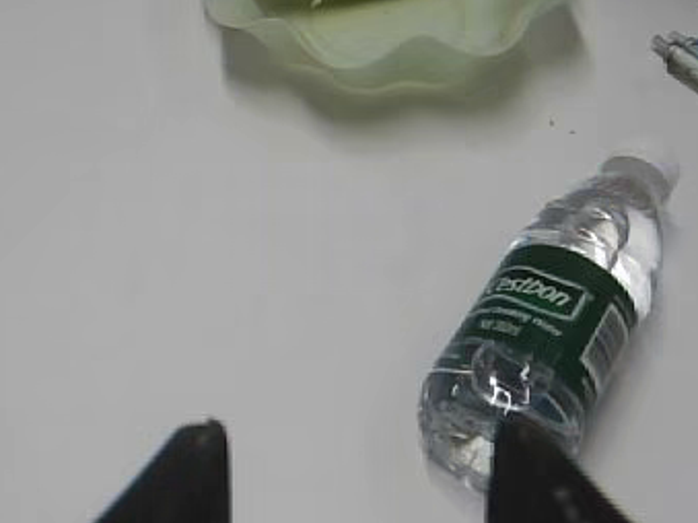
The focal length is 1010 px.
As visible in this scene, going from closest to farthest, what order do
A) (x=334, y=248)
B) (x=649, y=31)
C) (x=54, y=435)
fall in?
(x=54, y=435) → (x=334, y=248) → (x=649, y=31)

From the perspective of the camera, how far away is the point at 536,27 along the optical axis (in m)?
0.577

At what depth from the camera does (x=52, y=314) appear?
17.28 inches

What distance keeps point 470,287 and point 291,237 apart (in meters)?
0.086

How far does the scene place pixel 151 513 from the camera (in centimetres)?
9.5

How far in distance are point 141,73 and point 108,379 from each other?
0.198m

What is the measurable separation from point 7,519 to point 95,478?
3.4 cm

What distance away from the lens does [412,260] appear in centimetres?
46.3

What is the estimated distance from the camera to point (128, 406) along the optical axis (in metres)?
0.410

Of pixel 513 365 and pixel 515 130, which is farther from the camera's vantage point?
pixel 515 130

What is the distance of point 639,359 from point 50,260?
262 millimetres

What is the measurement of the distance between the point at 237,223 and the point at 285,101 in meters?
0.089

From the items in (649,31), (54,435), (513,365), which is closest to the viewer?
(513,365)

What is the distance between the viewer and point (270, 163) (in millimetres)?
502

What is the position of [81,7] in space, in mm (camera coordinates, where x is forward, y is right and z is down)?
(583, -156, -148)

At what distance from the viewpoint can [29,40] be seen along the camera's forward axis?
22.14 inches

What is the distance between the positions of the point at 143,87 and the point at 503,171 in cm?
19.7

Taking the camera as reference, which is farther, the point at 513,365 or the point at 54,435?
the point at 54,435

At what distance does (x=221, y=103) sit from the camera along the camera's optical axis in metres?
0.531

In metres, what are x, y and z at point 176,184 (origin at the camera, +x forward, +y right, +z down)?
(0.491, -0.084, -0.038)

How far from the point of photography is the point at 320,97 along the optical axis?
0.534 metres

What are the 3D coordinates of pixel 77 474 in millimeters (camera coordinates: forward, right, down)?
(390, -104, 81)

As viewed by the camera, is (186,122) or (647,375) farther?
(186,122)
